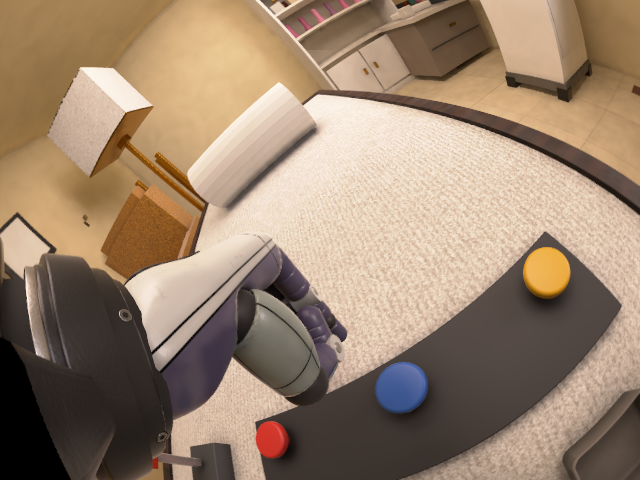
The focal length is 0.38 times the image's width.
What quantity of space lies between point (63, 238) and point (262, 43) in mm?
3035

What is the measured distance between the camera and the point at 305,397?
0.283 feet

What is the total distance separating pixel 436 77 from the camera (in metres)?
2.150

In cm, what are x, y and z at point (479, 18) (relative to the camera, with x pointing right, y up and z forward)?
(193.2, 268.3, 157.2)

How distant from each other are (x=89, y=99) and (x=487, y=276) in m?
2.186

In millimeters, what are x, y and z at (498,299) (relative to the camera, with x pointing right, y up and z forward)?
(182, -61, 195)

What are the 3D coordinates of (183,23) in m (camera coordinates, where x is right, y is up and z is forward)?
(-1.677, 2.659, 1.775)

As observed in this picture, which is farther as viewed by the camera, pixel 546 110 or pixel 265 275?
pixel 546 110

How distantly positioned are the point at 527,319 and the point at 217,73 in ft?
11.095

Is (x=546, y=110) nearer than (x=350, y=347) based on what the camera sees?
No

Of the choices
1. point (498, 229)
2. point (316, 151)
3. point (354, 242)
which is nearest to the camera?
point (498, 229)

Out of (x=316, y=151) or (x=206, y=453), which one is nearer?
(x=206, y=453)

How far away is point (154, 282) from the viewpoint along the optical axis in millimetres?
55

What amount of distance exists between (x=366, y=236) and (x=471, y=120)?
0.316 metres

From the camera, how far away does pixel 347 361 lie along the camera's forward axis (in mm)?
279

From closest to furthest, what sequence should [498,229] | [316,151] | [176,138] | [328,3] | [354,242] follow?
[498,229]
[354,242]
[316,151]
[328,3]
[176,138]

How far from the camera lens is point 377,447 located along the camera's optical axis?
0.178 m

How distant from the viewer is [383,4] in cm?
190.2

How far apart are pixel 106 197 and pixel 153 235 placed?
49.91 inches

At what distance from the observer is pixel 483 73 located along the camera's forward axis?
1650mm

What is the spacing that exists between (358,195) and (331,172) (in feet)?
0.516

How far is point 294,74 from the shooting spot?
258.8 centimetres

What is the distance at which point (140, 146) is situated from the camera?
2.510 m
